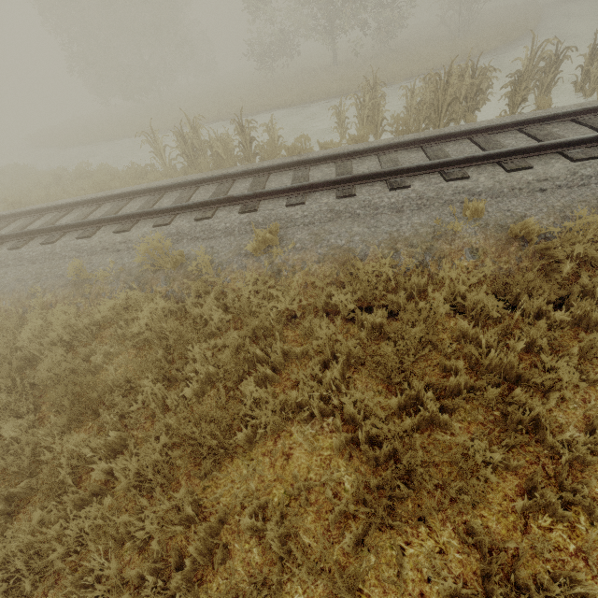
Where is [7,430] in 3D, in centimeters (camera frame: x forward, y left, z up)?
(368, 359, -161)

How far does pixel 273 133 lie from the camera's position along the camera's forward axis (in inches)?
400

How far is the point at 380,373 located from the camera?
339 centimetres

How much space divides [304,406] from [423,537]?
5.02ft

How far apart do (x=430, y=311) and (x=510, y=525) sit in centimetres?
211

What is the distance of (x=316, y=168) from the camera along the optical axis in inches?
285

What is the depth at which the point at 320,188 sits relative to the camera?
20.0ft

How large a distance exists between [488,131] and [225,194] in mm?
6001

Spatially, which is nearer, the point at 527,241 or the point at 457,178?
the point at 527,241

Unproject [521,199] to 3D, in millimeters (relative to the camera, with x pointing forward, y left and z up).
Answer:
(4785, -3566, 1593)

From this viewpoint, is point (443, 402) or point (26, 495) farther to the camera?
point (26, 495)

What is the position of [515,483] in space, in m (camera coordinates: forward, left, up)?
(2.59, -1.87, -1.60)

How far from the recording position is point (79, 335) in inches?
196

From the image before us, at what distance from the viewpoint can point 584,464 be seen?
8.46 feet

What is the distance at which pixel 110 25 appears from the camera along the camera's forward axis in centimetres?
2302

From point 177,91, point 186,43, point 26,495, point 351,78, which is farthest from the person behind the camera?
point 177,91

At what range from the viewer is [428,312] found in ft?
12.2

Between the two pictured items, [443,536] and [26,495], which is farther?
[26,495]

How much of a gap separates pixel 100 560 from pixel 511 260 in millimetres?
5582

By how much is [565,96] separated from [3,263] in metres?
17.5

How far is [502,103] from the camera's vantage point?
438 inches

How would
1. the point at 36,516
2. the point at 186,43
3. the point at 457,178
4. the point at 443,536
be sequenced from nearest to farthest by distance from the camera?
the point at 443,536 < the point at 36,516 < the point at 457,178 < the point at 186,43

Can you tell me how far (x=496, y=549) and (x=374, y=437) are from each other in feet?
3.79
